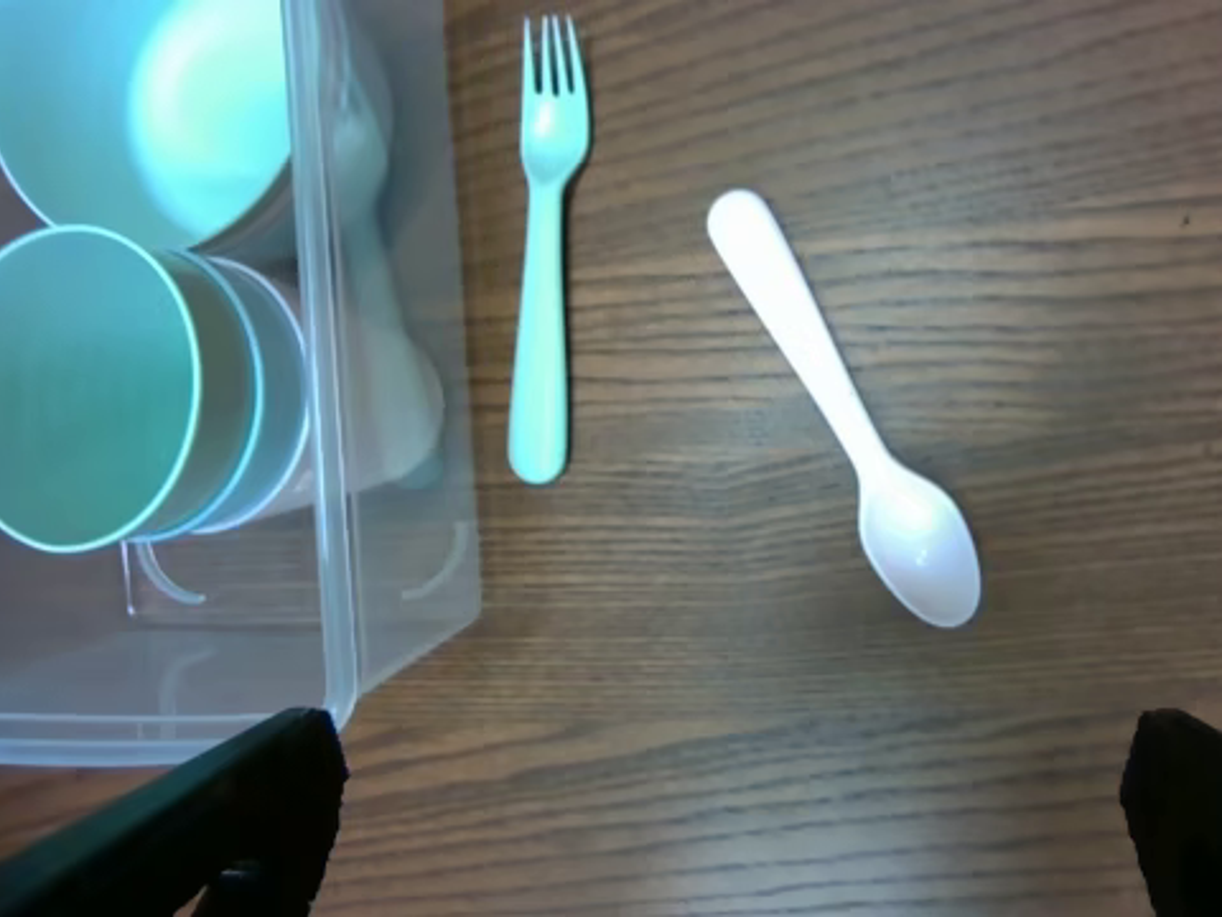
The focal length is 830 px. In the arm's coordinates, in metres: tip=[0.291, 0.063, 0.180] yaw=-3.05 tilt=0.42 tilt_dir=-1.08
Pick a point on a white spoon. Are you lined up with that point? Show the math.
White spoon: at (912, 526)
Where the gripper would land: (819, 533)
Error right in the picture ≈ 0.031 m
Error up in the picture ≈ 0.004 m
Picture right, in the arm's axes = (cos(yaw), sin(yaw)) = (cos(-3.05), sin(-3.05)) = (-0.996, -0.091)
Picture up, in the arm's axes = (-sin(yaw), cos(yaw)) = (0.091, -0.996)
Move = error right · picture right + error up · picture up = 0.031 · (-0.996, -0.091) + 0.004 · (0.091, -0.996) = (-0.031, -0.007) m
Target = tip + move = (0.291, 0.063) + (-0.031, -0.007) = (0.260, 0.056) m
Length of the move = √((-0.031)² + (-0.007)²) = 0.032 m
Lined up (within 0.02 m)? 0.032 ≥ 0.02, so no
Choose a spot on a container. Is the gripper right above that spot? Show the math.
Container: at (34, 640)
Where the gripper would land: (819, 533)
Error right in the picture ≈ -0.336 m
Error up in the picture ≈ -0.058 m
Picture right, in the arm's axes = (cos(yaw), sin(yaw)) = (cos(-3.05), sin(-3.05)) = (-0.996, -0.091)
Picture up, in the arm's axes = (-sin(yaw), cos(yaw)) = (0.091, -0.996)
Move = error right · picture right + error up · picture up = -0.336 · (-0.996, -0.091) + (-0.058) · (0.091, -0.996) = (0.329, 0.088) m
Target = tip + move = (0.291, 0.063) + (0.329, 0.088) = (0.620, 0.151) m
Length of the move = √(0.329² + 0.088²) = 0.341 m
Lined up (within 0.02 m)? 0.341 ≥ 0.02, so no
